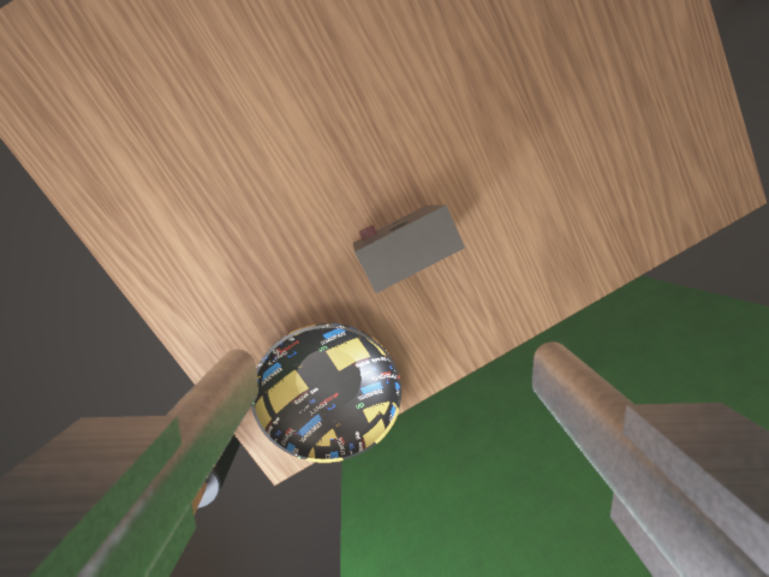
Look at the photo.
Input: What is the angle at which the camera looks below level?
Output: 76 deg.
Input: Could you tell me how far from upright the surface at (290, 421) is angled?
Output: 51 deg.
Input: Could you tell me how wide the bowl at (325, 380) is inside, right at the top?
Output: 22 centimeters.
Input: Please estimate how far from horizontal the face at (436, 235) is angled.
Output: 0 deg.
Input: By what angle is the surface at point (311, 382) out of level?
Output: 0 deg.
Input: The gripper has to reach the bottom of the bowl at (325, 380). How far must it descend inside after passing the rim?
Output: 6 centimeters.
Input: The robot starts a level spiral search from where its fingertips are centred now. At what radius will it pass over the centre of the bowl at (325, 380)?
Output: 23 centimeters.
